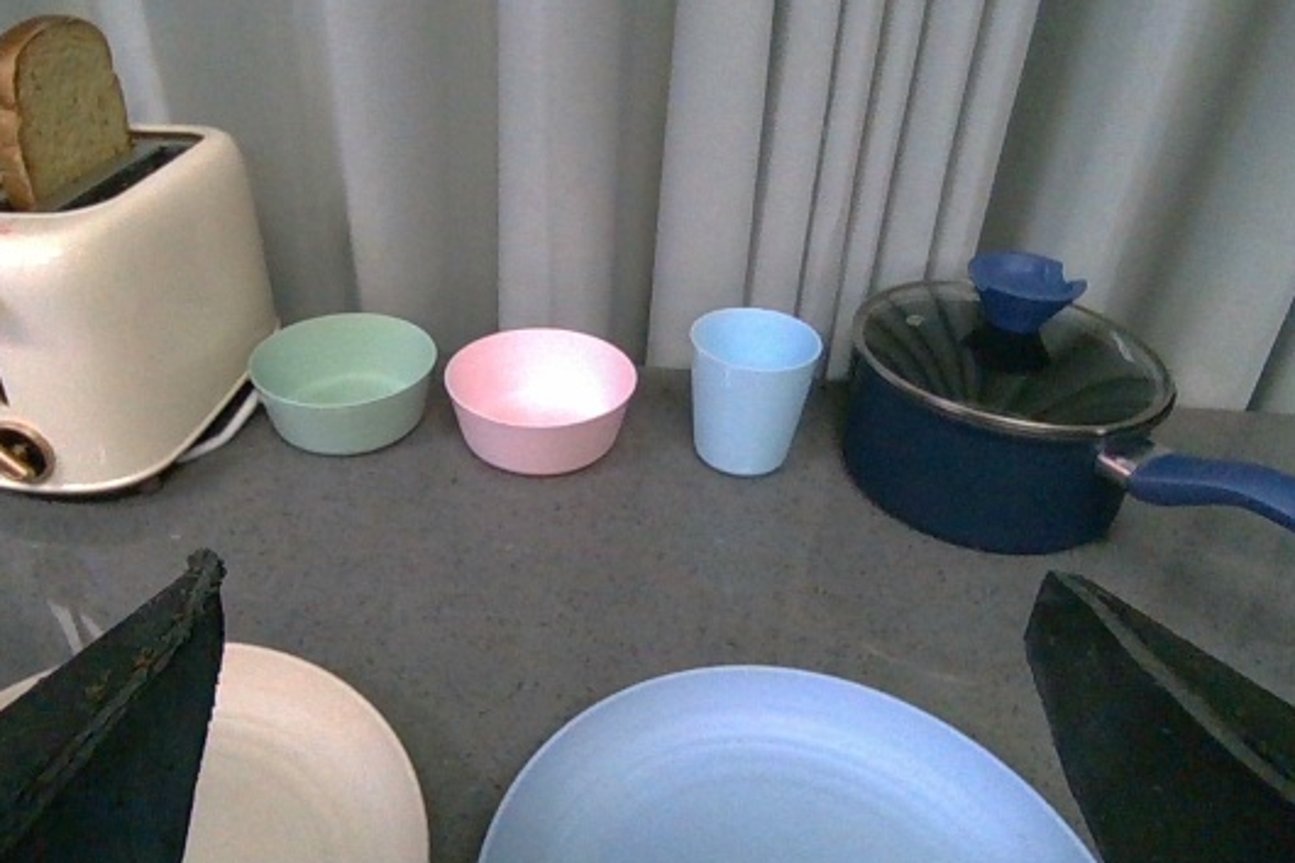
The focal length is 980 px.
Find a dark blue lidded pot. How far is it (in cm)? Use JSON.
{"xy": [1007, 407], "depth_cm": 48.6}
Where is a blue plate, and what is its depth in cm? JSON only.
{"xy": [805, 822], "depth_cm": 38.0}
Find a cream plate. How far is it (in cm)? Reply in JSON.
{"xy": [304, 822], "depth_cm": 36.9}
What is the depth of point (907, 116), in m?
0.58
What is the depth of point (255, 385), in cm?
58.3
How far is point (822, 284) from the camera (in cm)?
63.4
